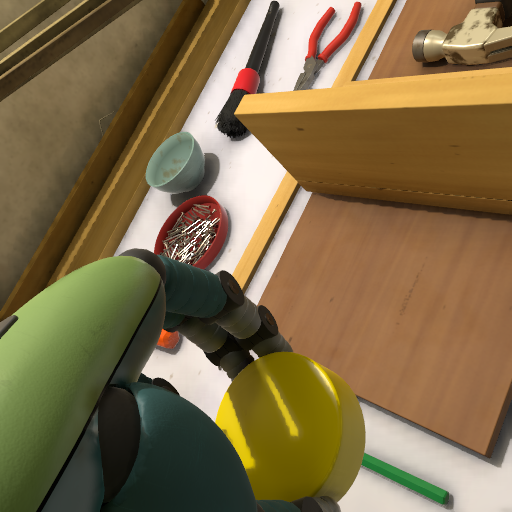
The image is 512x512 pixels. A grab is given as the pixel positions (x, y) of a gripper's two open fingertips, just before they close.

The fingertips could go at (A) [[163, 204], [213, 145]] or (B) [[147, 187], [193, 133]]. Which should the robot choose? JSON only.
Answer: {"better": "A", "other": "slips"}

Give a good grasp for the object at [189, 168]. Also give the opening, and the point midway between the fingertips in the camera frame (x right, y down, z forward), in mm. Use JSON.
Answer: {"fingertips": [[162, 203], [211, 143]], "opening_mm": 90, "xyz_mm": [-80, -96, 554]}

